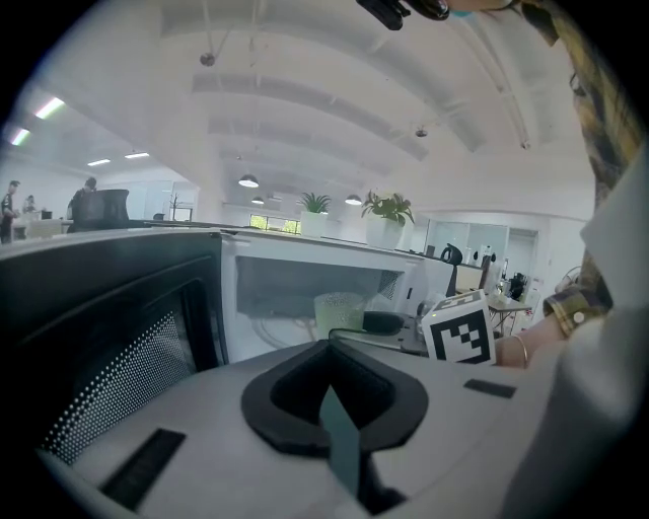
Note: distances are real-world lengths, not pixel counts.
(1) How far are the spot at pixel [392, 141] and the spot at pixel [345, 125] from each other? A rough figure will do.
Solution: 116 centimetres
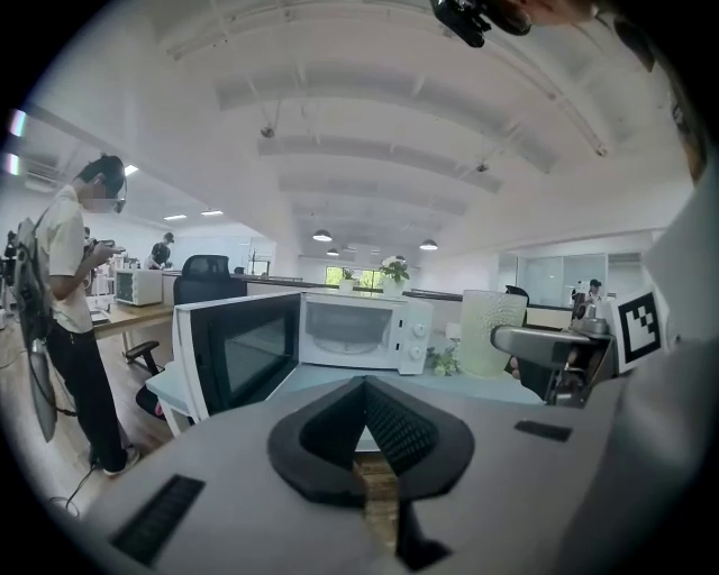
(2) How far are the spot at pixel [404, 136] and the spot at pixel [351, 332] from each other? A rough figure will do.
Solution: 341 centimetres
